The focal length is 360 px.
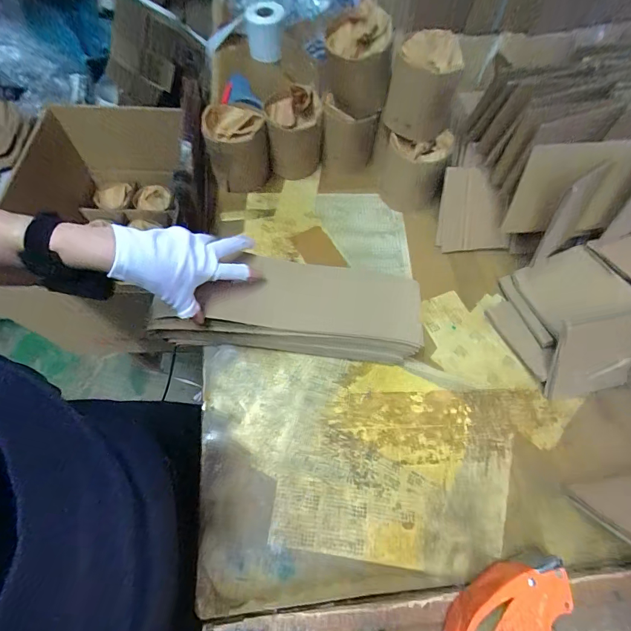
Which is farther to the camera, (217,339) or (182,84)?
(182,84)

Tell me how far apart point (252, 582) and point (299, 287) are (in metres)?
0.400

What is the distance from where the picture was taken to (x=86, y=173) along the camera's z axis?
42.13 inches

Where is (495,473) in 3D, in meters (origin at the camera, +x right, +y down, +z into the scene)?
(0.240, 0.210, 0.478)

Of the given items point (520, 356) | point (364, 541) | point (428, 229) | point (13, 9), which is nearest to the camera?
point (364, 541)

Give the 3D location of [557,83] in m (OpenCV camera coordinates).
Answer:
(0.311, -0.299, 0.462)

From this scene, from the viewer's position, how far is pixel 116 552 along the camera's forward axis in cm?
28.0

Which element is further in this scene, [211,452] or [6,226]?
[211,452]

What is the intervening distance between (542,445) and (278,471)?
36.3 cm

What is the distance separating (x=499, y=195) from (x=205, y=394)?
0.549 meters

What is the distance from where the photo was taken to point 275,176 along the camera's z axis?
0.751 metres

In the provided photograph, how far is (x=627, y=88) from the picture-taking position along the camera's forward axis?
1.490 feet

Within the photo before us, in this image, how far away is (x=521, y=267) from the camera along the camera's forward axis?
59.0cm

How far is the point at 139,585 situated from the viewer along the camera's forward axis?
0.314 metres

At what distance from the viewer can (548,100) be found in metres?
0.456

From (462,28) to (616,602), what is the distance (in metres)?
1.000

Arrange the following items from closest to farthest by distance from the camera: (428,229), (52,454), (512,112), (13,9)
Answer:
1. (52,454)
2. (512,112)
3. (428,229)
4. (13,9)

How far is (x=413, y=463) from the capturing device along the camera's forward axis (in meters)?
0.478

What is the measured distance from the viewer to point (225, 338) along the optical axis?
0.532 m

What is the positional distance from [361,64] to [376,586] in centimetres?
76.1

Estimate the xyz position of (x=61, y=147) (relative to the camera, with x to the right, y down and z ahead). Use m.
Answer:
(-0.730, -0.484, 1.032)

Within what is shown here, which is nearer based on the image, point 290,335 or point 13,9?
point 290,335

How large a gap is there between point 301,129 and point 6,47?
1856 millimetres
